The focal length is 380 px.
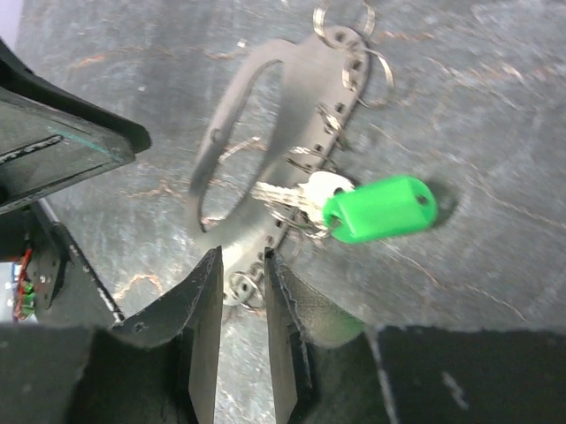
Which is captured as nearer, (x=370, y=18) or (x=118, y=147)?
(x=370, y=18)

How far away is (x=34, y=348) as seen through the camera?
1.20 inches

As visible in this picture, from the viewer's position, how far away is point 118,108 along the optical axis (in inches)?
11.80

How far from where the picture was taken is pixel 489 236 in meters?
0.134

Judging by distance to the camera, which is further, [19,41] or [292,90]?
[19,41]

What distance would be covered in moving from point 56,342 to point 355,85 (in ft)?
0.519

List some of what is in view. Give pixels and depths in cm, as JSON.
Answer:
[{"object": "silvery blade", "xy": [278, 192], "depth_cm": 19.0}]

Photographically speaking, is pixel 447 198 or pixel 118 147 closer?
pixel 447 198

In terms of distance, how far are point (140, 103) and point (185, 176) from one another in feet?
0.274

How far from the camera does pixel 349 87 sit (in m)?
0.168

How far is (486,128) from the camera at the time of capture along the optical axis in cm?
13.6

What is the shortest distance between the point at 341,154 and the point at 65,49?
357mm

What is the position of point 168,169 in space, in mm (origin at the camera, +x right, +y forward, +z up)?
(-78, 252, 29)

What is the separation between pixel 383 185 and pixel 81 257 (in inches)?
11.65

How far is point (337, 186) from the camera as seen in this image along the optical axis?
0.166 metres

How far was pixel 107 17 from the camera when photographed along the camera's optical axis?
0.319m

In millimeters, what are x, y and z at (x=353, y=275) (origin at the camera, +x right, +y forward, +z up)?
(29, 165, -27)

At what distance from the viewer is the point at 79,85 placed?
353 mm
